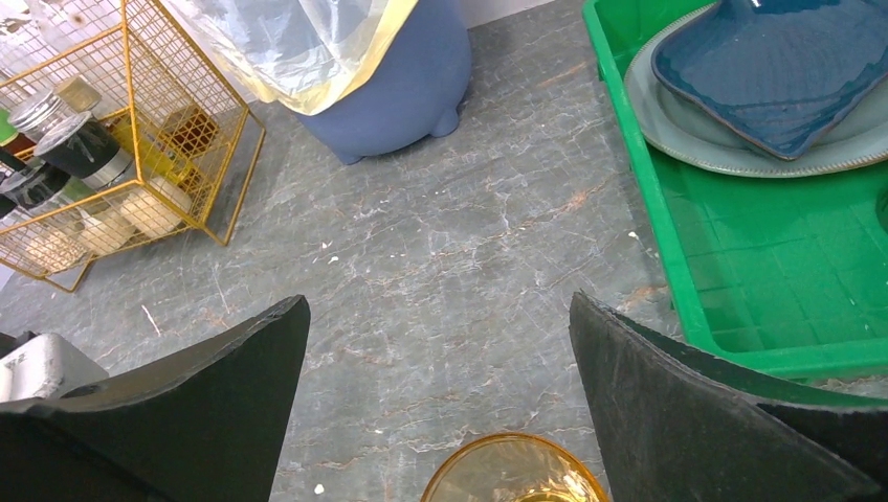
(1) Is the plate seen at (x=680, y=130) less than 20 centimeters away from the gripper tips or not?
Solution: No.
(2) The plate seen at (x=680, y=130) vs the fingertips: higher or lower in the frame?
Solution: The plate seen at (x=680, y=130) is higher in the frame.
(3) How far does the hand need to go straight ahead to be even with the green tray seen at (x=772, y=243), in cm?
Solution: I'd say 10.8 centimeters.
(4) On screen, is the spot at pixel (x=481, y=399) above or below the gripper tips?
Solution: The spot at pixel (x=481, y=399) appears below the gripper tips in the picture.
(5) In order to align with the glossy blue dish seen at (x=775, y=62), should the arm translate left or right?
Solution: For the glossy blue dish seen at (x=775, y=62), it's right.
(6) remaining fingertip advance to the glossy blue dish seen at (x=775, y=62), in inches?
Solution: Close to 9.3 inches.
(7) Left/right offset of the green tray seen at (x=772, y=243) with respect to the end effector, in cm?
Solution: For the green tray seen at (x=772, y=243): 21.7 centimeters to the right.
